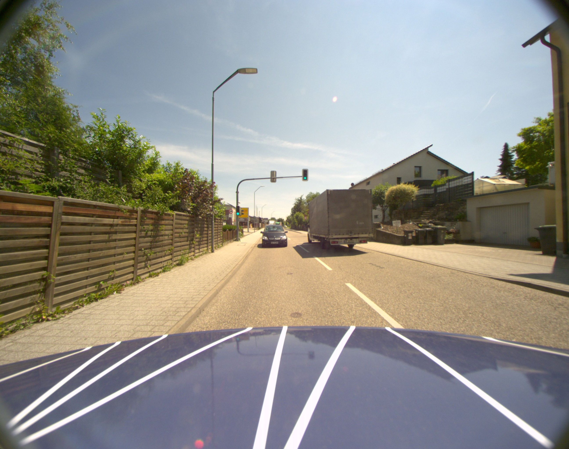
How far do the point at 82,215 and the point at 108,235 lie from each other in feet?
2.31

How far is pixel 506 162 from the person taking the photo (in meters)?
36.5

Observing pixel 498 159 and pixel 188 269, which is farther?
pixel 498 159

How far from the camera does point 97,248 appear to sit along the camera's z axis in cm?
377

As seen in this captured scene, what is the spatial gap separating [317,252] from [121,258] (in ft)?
30.1

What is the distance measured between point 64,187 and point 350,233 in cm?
922

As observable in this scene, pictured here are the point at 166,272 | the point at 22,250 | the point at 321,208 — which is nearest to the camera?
the point at 22,250

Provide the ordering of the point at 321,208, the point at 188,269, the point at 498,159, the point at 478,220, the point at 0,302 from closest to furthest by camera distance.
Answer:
the point at 0,302
the point at 188,269
the point at 321,208
the point at 478,220
the point at 498,159

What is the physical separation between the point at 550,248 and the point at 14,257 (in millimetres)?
13738

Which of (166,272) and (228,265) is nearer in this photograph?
(166,272)

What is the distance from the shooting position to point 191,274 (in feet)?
20.9

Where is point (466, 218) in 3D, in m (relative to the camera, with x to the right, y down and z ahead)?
(11.35, -0.53, 12.54)

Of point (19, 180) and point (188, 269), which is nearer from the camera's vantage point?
point (19, 180)

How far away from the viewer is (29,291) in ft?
9.06

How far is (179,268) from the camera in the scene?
6.94 m

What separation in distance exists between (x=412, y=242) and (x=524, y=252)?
14.1ft

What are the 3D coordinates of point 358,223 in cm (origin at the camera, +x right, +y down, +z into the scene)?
(342, -15, 935)

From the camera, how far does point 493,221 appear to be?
37.0 ft

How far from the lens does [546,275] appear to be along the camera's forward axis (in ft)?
17.2

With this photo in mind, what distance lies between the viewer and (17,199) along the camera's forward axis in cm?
360

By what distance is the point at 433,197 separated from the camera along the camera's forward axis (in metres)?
16.8

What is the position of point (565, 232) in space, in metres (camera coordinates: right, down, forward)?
(9.20, 0.19, 6.58)

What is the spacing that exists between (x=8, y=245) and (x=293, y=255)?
9.21m
